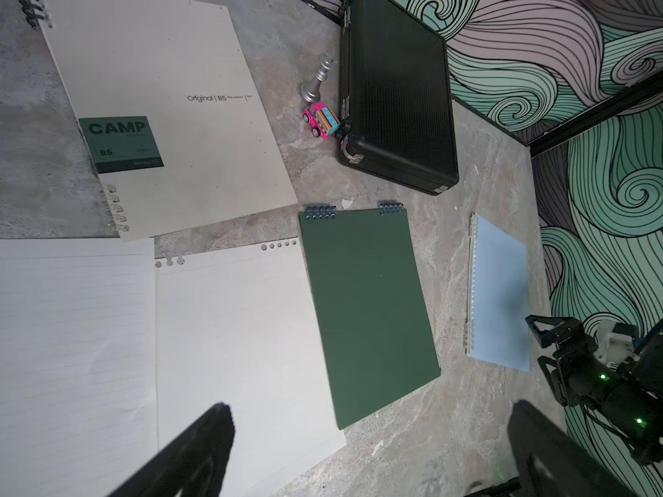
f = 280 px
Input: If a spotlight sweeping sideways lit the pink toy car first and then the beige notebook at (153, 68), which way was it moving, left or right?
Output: left
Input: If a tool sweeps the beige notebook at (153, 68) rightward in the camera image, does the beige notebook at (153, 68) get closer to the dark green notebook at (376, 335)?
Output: yes
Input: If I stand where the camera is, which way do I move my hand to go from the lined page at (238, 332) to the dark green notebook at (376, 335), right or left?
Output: right
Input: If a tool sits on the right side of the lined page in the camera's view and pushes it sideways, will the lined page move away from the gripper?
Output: yes
